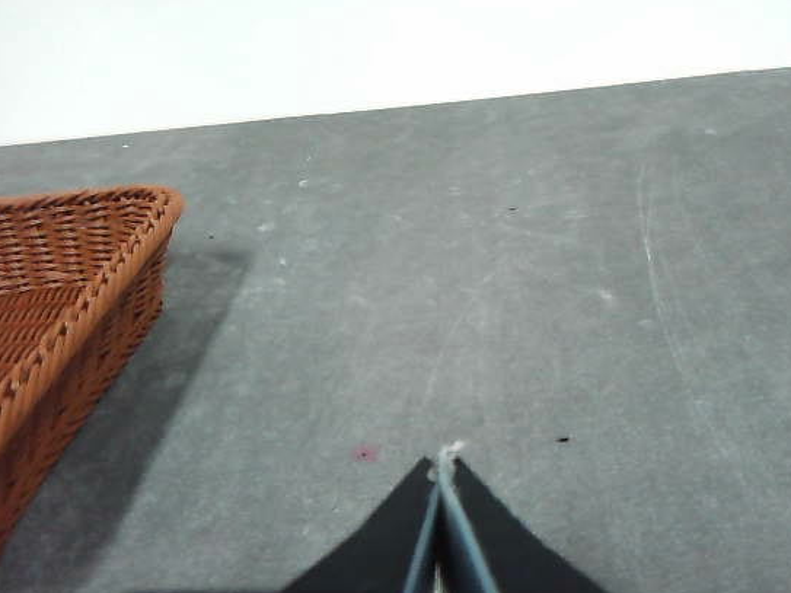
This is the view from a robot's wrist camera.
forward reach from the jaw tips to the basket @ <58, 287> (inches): 11.4
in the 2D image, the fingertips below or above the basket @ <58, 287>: below
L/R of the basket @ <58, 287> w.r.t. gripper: left
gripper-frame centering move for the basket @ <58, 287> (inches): left by 9.7; down by 1.8
